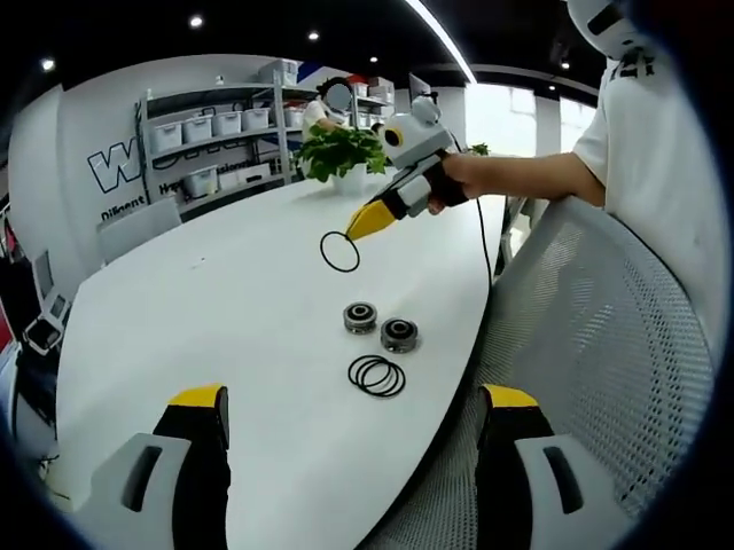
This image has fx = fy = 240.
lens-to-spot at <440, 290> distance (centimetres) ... 35.4
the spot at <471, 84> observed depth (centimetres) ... 378.7
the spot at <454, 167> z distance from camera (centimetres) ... 25.2
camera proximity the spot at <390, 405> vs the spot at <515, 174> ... spot at <390, 405>
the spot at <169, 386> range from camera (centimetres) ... 20.7
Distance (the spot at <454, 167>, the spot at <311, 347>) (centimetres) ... 27.3
